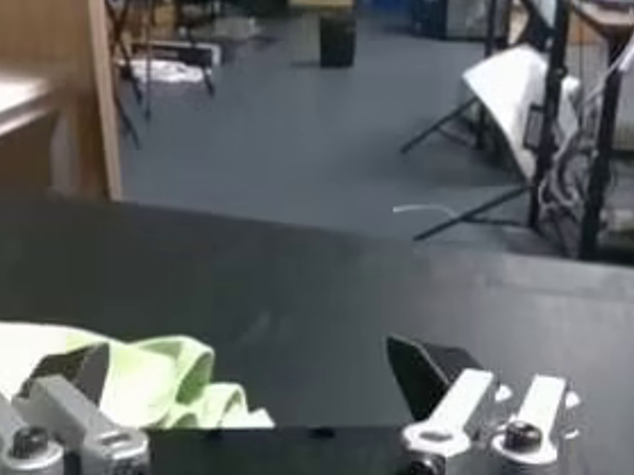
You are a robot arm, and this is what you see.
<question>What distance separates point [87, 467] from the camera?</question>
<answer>14.5cm</answer>
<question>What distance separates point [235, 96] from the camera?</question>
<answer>439.6cm</answer>
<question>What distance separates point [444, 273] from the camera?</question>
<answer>56.6cm</answer>
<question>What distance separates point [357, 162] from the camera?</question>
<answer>334.7cm</answer>
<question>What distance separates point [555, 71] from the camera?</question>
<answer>222.3cm</answer>
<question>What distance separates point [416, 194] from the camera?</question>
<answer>300.6cm</answer>
